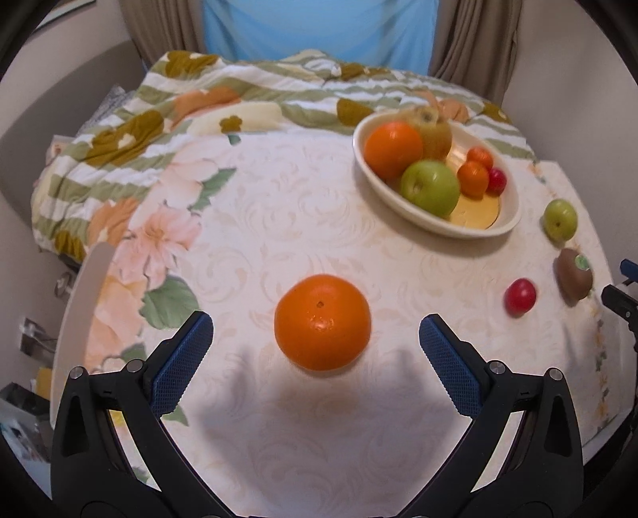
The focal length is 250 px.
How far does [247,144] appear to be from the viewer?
28.7 cm

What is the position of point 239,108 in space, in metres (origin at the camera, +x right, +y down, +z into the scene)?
(-0.227, -0.394, 0.613)

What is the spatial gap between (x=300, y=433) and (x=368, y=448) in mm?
47

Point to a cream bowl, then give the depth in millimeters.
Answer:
(507, 223), 175 millimeters

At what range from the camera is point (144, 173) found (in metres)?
0.56

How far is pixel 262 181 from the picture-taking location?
0.25 meters

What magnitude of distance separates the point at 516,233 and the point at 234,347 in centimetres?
30.1

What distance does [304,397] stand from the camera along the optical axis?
14.0 centimetres

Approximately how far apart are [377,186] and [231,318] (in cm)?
15.6

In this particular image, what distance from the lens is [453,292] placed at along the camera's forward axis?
7.01 inches

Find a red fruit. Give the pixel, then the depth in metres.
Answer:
(519,296), 0.151 metres

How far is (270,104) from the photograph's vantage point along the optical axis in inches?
24.28

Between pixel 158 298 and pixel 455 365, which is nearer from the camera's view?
pixel 455 365

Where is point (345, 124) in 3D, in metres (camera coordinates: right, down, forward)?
(0.076, -0.331, 0.623)

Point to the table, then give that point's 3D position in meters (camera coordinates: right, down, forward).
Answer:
(279, 223), at (-0.033, -0.018, 0.216)

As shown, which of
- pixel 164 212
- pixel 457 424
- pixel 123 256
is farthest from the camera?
pixel 164 212

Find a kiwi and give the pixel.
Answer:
(574,277)

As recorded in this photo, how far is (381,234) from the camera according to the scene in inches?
8.23

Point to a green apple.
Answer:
[561,219]

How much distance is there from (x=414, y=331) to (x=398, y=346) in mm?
17

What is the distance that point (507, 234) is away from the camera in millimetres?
209

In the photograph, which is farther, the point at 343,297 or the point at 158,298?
the point at 158,298
